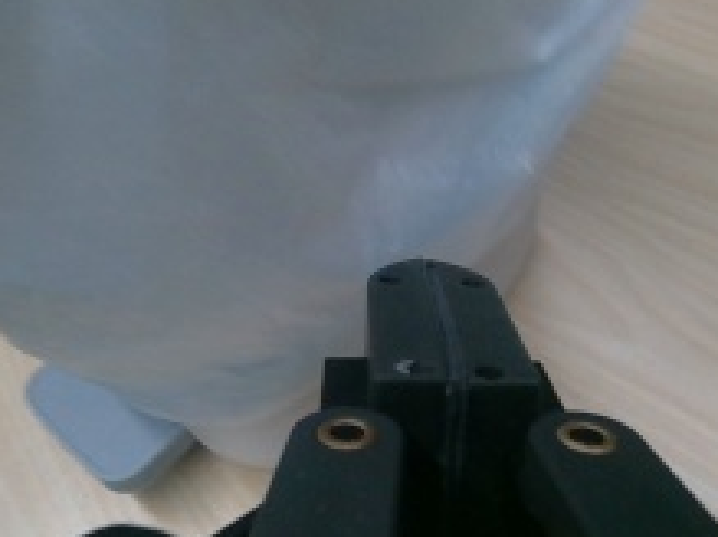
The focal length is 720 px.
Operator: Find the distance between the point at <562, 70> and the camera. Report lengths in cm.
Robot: Approximately 17 cm
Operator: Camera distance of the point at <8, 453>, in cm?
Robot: Approximately 28 cm
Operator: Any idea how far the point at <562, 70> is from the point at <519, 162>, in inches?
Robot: Approximately 1 in
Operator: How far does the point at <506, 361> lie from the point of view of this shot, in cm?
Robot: Approximately 8 cm
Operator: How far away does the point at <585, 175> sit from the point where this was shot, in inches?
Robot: Approximately 12 in
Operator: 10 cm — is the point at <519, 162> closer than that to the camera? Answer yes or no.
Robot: No
